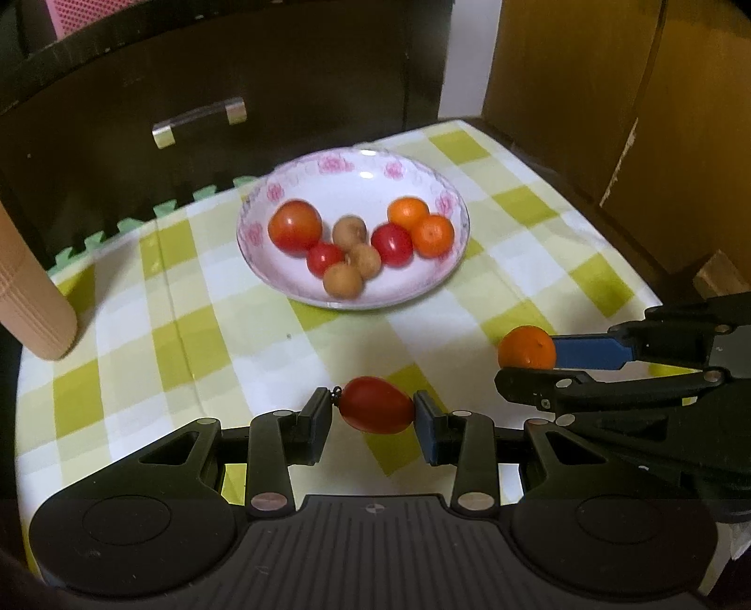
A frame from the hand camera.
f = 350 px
Question: Rejecting the object shown lower in the frame, which of the red tomato @ 371,405 or the brown round fruit @ 342,282 would be chosen?
[1] the red tomato [2] the brown round fruit
Answer: [2]

Question: Of the red tomato @ 371,405 and the brown round fruit @ 342,282, is the red tomato @ 371,405 the one that isn't nearer the camera?
[1] yes [2] no
Answer: [2]

Question: If a function returns true when its first argument is farther from the camera, does `check(the red tomato @ 371,405, the large tomato @ 295,227)` return true?
[1] yes [2] no
Answer: [2]

